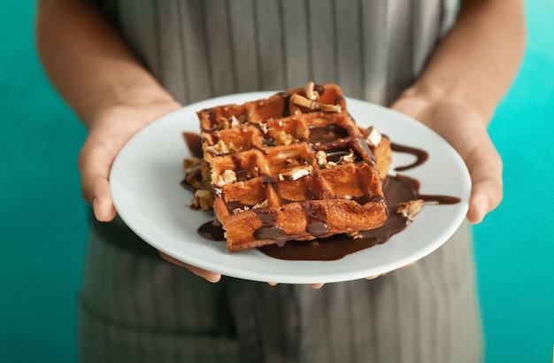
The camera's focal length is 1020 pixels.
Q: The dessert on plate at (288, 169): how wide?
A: 13.9 cm
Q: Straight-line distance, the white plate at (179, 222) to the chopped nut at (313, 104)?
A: 13.9 cm
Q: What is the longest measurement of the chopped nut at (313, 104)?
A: 3.7 cm
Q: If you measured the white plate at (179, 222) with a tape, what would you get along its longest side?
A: 24.0 cm
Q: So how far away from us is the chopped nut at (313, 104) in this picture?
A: 74.5 cm
